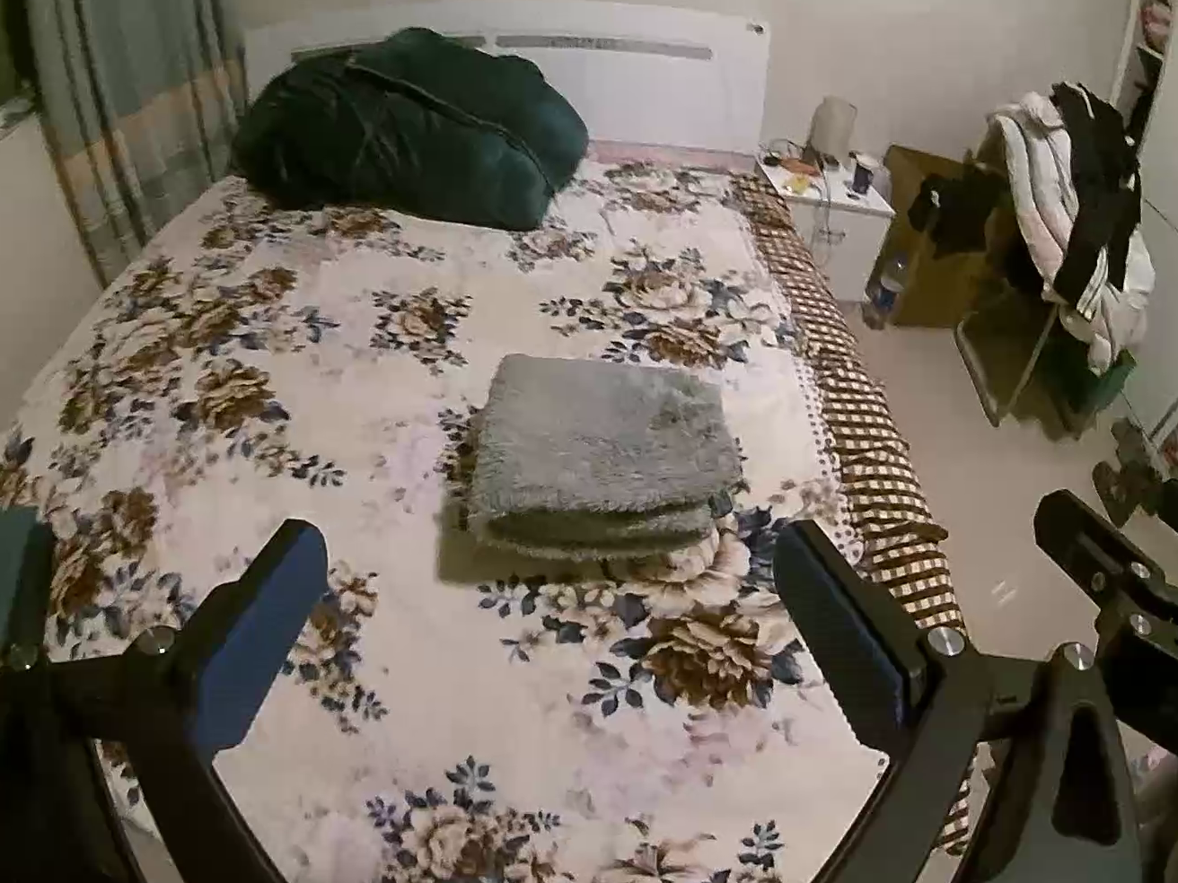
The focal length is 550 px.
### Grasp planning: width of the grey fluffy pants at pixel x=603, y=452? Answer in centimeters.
About 29.1 centimeters.

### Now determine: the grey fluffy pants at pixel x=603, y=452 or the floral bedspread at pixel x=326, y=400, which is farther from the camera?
The floral bedspread.

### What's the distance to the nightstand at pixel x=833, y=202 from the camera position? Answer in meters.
About 1.479 meters.

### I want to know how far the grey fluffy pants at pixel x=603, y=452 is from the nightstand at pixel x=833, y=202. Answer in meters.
About 1.353 meters.

